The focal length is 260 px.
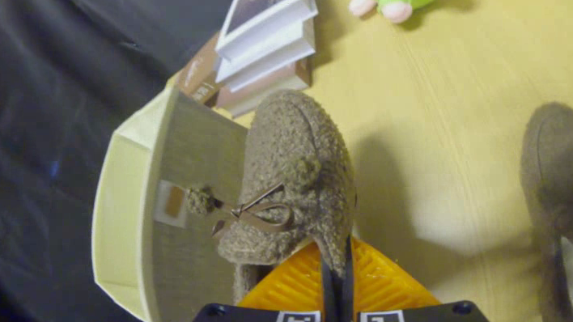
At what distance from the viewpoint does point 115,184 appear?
0.340 m

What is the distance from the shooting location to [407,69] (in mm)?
286

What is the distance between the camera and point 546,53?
16.6cm

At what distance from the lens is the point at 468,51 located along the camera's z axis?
23.8 cm

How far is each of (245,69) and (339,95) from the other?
5.84 inches

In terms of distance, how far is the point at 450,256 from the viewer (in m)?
0.200

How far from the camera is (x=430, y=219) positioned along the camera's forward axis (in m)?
0.223

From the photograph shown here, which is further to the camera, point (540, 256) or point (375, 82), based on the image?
point (375, 82)

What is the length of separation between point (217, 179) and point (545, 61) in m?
0.400

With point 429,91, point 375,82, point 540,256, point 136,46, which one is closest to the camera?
point 540,256

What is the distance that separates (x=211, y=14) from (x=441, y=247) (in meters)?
0.961

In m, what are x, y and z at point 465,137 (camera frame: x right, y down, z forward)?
(0.177, -0.024, 0.220)

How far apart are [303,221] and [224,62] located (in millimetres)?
379

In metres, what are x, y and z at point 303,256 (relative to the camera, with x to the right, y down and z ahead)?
(0.006, 0.055, 0.127)

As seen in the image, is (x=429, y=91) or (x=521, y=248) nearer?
(x=521, y=248)

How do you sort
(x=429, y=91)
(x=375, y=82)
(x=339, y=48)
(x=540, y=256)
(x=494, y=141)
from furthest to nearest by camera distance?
(x=339, y=48), (x=375, y=82), (x=429, y=91), (x=494, y=141), (x=540, y=256)

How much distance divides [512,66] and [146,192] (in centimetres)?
39.3

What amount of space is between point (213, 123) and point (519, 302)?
0.383m

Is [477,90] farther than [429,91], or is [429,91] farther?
[429,91]

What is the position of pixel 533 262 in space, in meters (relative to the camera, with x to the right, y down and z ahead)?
(0.210, 0.116, 0.142)

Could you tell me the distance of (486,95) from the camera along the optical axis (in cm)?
21.3

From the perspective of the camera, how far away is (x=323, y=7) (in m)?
0.446

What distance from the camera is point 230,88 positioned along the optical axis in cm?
41.8
